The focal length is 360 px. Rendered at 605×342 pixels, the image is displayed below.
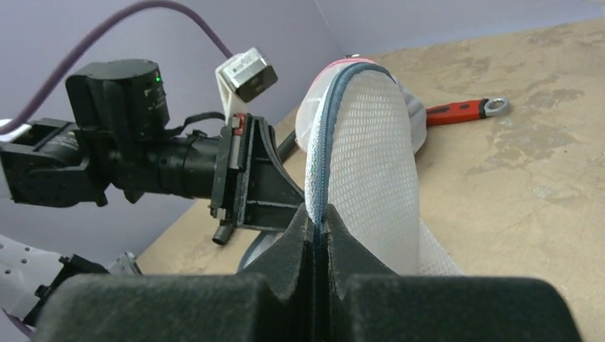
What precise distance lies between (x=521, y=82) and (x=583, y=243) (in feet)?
0.920

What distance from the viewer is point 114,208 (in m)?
0.746

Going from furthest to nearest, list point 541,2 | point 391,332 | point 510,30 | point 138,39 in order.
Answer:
point 138,39 > point 510,30 > point 541,2 > point 391,332

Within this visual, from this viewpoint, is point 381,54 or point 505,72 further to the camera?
point 381,54

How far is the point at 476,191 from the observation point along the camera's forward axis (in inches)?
15.36

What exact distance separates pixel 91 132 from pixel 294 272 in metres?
0.283

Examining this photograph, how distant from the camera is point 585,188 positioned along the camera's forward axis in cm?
32.0

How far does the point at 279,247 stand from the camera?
3.81 inches

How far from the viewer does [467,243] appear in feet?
1.141

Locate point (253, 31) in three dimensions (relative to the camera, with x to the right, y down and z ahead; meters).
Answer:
(-0.115, -0.329, 0.860)

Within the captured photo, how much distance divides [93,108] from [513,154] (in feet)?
1.374

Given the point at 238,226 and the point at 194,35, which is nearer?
the point at 238,226

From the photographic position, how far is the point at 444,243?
14.33 inches

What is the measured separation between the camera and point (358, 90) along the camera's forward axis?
16.5 cm

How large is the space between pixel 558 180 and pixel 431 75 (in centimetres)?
34.9

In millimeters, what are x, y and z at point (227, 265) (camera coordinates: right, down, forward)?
(-112, 142, 550)

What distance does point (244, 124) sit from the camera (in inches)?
12.40

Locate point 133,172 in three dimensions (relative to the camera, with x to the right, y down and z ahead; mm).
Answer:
(-144, 1, 317)

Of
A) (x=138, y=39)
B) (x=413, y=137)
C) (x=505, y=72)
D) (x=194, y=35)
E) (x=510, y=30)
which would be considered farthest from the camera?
(x=194, y=35)

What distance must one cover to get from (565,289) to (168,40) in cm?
78.1

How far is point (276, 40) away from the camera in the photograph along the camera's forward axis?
900 millimetres

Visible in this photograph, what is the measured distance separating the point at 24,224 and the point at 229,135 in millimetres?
579

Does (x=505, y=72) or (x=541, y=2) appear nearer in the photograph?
(x=505, y=72)
